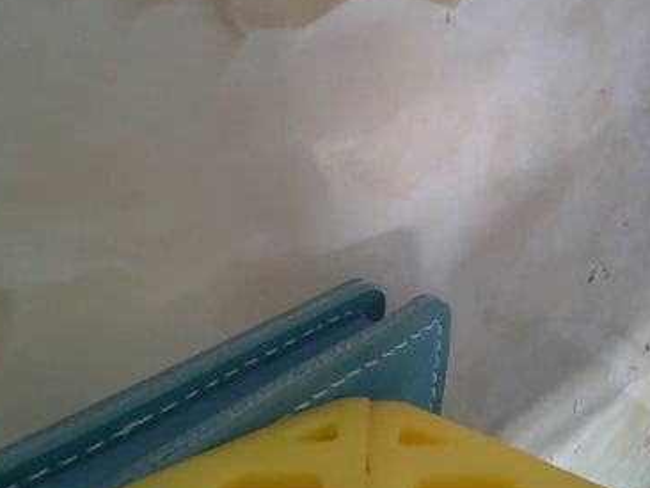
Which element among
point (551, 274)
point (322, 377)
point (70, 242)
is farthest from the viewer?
point (551, 274)

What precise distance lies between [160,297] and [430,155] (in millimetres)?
45

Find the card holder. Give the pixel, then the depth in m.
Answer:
(160, 430), 0.083 m

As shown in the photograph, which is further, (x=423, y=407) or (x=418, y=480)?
(x=423, y=407)

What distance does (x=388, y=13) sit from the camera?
8.3cm

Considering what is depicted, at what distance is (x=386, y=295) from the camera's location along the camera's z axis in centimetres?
11.1

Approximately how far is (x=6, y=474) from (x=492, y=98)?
0.266 ft

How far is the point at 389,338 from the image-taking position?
0.096 meters

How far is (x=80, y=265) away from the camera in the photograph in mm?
71

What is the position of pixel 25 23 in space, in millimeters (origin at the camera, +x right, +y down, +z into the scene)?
(-24, -18, 57)

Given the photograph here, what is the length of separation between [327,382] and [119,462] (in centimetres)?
2.6

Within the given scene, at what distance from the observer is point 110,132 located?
0.219 feet

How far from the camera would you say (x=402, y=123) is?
0.095 meters

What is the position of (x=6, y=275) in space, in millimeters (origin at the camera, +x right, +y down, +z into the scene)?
(-30, 3, 67)

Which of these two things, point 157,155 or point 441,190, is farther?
point 441,190

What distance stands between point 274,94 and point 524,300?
0.091 meters

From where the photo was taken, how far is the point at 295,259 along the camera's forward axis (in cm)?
9.3

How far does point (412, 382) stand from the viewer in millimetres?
103
